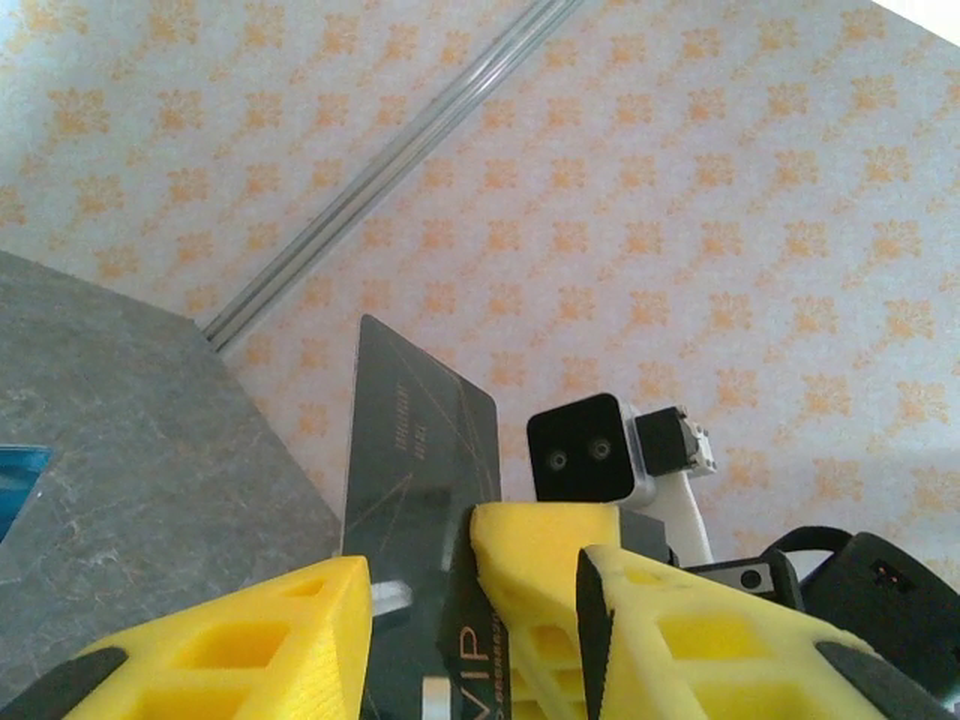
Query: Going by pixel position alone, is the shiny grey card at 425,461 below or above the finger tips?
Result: above
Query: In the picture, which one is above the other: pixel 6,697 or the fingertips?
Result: the fingertips
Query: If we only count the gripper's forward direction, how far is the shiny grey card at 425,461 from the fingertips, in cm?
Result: approximately 3.2 centimetres
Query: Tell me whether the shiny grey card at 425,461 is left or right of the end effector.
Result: left
